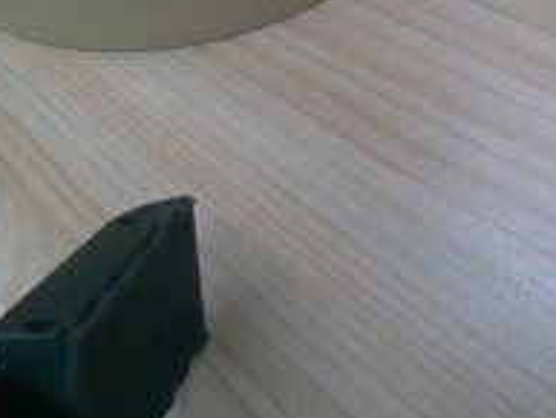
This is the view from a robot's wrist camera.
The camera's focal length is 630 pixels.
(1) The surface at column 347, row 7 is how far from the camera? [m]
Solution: It's roughly 0.133 meters from the lens.
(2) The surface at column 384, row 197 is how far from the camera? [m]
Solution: It's roughly 0.112 meters from the lens.
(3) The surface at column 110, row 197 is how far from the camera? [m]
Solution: It's roughly 0.120 meters from the lens.
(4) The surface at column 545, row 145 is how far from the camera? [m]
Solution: It's roughly 0.111 meters from the lens.
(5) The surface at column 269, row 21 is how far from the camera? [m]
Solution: It's roughly 0.133 meters from the lens.
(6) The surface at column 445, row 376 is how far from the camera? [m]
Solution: It's roughly 0.096 meters from the lens.
